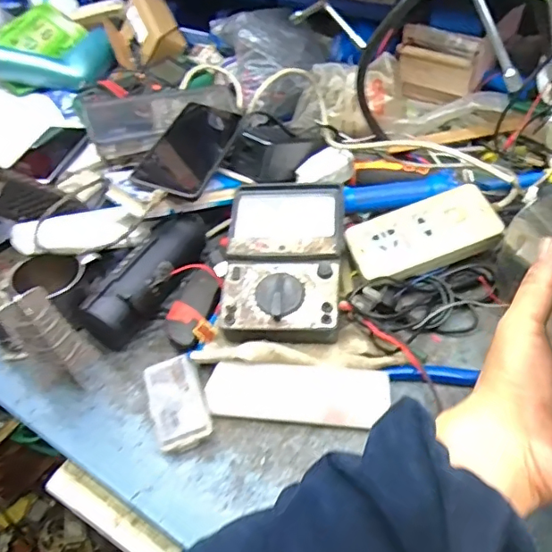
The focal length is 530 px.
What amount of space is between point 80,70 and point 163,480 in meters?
0.65

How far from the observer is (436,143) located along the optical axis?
24.88 inches

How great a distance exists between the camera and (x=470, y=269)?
53.0 centimetres

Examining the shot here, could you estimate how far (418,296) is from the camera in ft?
1.74

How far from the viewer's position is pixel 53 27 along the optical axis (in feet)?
2.85

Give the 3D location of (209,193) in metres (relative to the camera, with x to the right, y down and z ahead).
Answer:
(-0.074, -0.092, 0.589)

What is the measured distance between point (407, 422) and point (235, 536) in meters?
0.13

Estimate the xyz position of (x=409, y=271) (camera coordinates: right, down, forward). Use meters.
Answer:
(0.134, -0.004, 0.528)

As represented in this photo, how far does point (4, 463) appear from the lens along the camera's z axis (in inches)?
23.04

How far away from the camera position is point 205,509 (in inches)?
16.37

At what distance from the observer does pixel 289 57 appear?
733mm

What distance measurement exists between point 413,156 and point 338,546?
487 millimetres

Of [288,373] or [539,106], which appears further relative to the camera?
[539,106]

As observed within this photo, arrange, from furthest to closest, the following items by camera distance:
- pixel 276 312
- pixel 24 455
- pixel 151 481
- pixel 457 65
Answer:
pixel 457 65 → pixel 24 455 → pixel 276 312 → pixel 151 481

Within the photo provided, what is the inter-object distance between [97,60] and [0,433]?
57.6 cm

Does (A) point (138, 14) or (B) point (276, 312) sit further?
(A) point (138, 14)

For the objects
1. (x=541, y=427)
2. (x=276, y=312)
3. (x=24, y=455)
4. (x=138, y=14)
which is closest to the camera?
(x=541, y=427)

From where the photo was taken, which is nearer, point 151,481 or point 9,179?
point 151,481

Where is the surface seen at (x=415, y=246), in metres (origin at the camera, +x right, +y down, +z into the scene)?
(0.141, -0.030, 0.532)

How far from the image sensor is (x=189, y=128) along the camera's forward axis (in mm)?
1015

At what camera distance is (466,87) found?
0.68m

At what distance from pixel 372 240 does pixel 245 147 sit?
18.3 centimetres

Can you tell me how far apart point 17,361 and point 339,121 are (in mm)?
466
